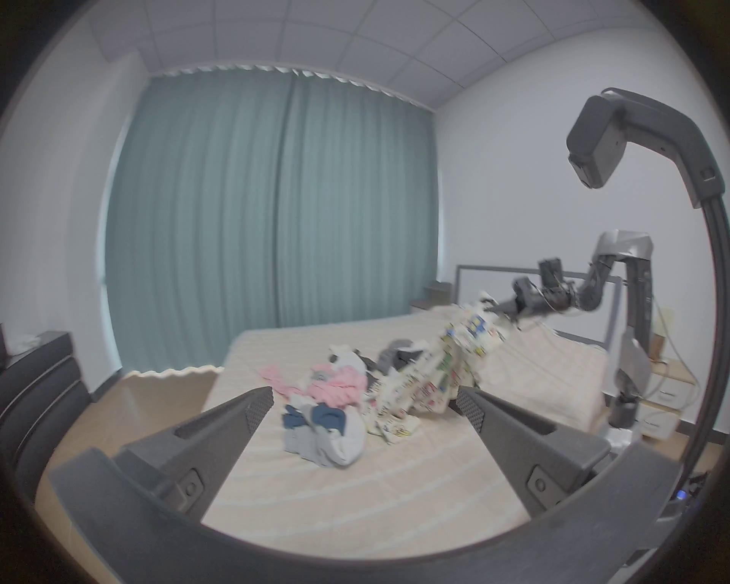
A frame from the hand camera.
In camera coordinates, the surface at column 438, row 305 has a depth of 209 centimeters.
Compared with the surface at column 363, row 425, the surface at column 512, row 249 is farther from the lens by 91 centimeters.
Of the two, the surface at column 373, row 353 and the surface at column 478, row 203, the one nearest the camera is the surface at column 373, row 353.
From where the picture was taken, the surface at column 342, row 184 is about 162 centimeters away.
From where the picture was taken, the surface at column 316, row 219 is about 157 centimeters away.
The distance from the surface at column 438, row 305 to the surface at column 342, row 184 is 156 centimeters.
